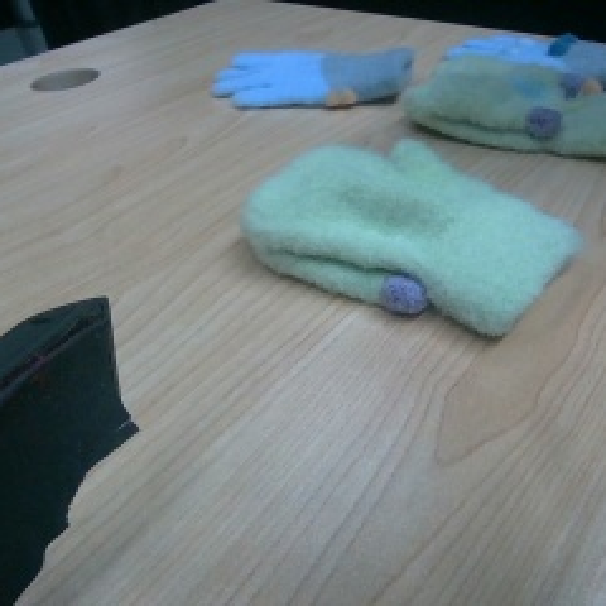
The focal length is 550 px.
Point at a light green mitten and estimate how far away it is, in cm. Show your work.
Pixel: (407, 233)
Edge pixels: (266, 180), (553, 276)
Span in the image = √((553 - 266)² + (276 - 180)²) = 303 px
Actual span ≈ 11.0 cm
Depth = focal length × actual span / span in the image = 550 × 11.0 / 303 = 20.0 cm
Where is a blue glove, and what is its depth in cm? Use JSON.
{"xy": [564, 51], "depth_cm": 34.9}
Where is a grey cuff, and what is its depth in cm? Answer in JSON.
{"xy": [369, 74], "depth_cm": 32.7}
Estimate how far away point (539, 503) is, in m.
0.133
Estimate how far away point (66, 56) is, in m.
0.455
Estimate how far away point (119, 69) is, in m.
0.418
